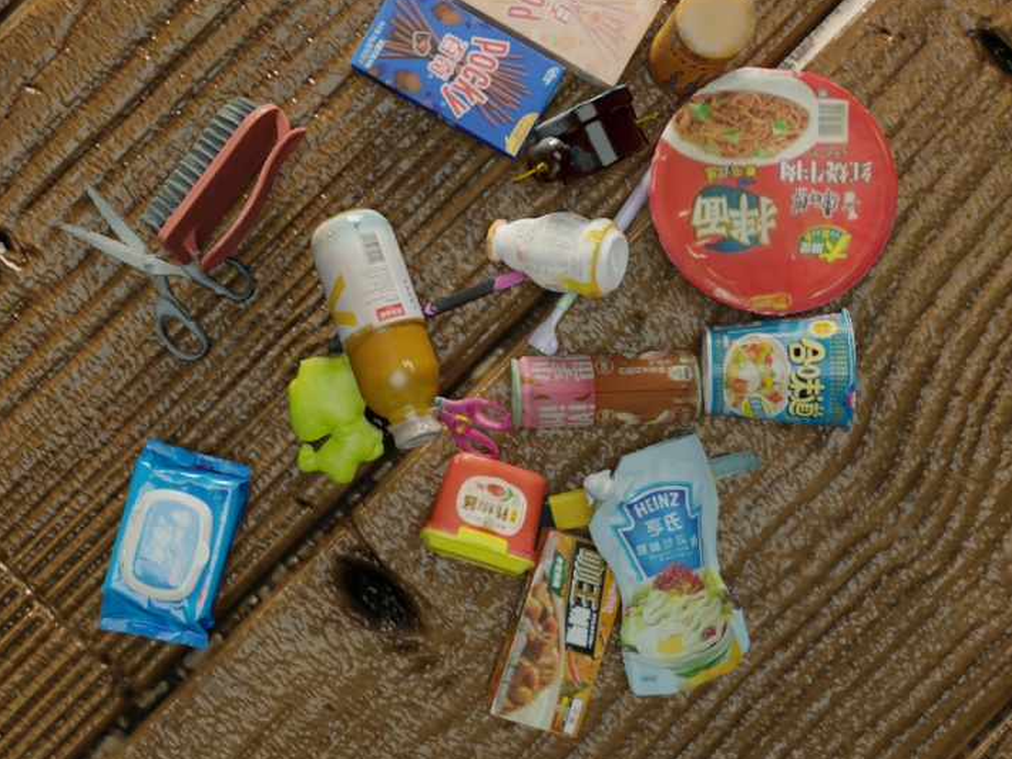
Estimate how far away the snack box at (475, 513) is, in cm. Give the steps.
Opposite edges: (423, 525), (535, 559)
Actual span across the view ≈ 9.2 cm
Span in the image = √((535 - 423)² + (559 - 525)²) = 117 px
Focal length ≈ 1310 px
Depth = focal length · actual span / span in the image = 1310 · 9.2 / 117 = 103.0 cm
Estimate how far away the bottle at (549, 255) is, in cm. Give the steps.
Opposite edges: (486, 240), (628, 262)
Actual span across the view ≈ 11.3 cm
Span in the image = √((628 - 486)² + (262 - 240)²) = 144 px
Depth = focal length · actual span / span in the image = 1310 · 11.3 / 144 = 102.8 cm
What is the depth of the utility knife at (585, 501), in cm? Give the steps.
Opposite edges: (543, 521), (751, 451)
Actual span across the view ≈ 17.7 cm
Span in the image = √((751 - 543)² + (521 - 451)²) = 219 px
Depth = focal length · actual span / span in the image = 1310 · 17.7 / 219 = 105.9 cm
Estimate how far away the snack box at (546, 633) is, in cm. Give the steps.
Opposite edges: (589, 542), (525, 725)
Actual span across the view ≈ 15.5 cm
Span in the image = √((589 - 525)² + (725 - 542)²) = 194 px
Depth = focal length · actual span / span in the image = 1310 · 15.5 / 194 = 104.7 cm
